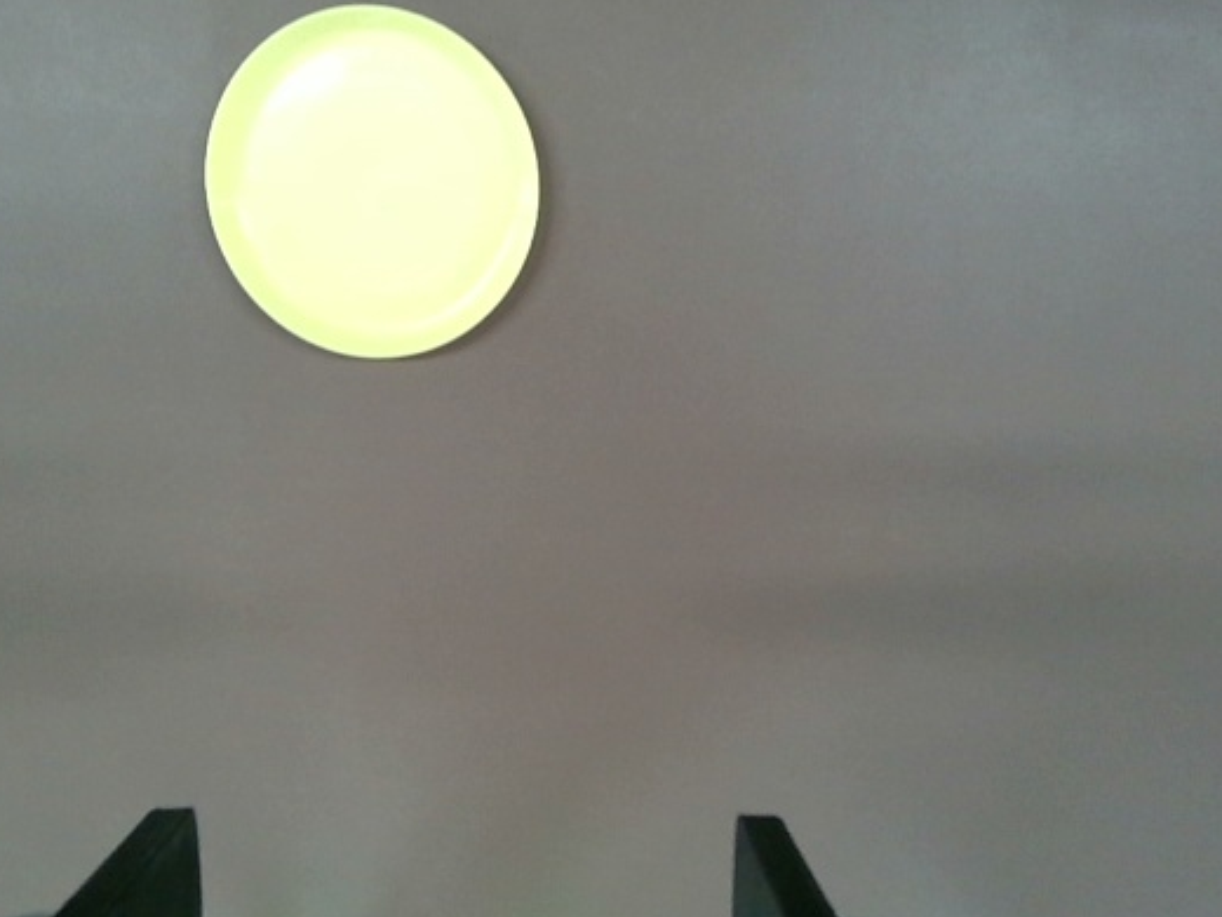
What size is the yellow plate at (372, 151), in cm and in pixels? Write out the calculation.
Actual size: about 18.7 cm
Edges: (371, 5), (371, 356)
Size in pixels = 356 - 5 = 351 px
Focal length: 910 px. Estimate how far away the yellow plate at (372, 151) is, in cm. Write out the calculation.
Distance from the camera = focal length * actual size / size in pixels = 910 * 18.7 / 351 = 48.5 cm
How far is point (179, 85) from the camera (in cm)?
50.3
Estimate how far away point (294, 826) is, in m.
0.643
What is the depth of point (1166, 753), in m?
0.618
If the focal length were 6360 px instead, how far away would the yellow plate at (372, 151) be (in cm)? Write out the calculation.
Distance from the camera = focal length * actual size / size in pixels = 6360 * 18.7 / 351 = 338.8 cm
